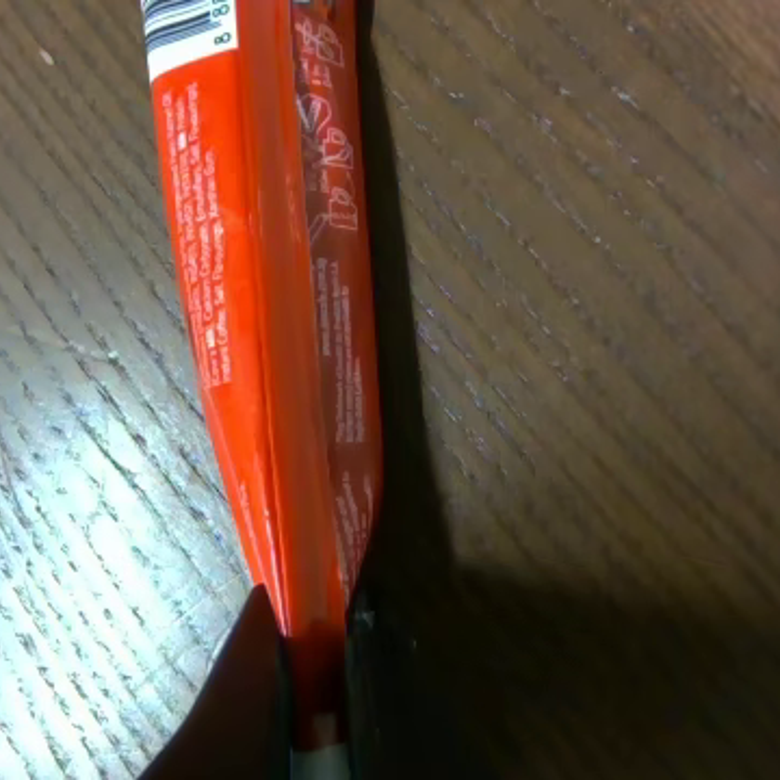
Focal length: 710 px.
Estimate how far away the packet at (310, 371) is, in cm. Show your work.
Physical size ≈ 2.2 cm
Edges: (200, 378), (375, 367)
Size in the image = √((375 − 200)² + (378 − 367)²) = 175 px
Depth = focal length × physical size ÷ size in the image = 710 × 2.2 ÷ 175 = 8.9 cm
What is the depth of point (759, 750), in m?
0.088
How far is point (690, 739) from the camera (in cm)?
9.0
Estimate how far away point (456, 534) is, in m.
0.097
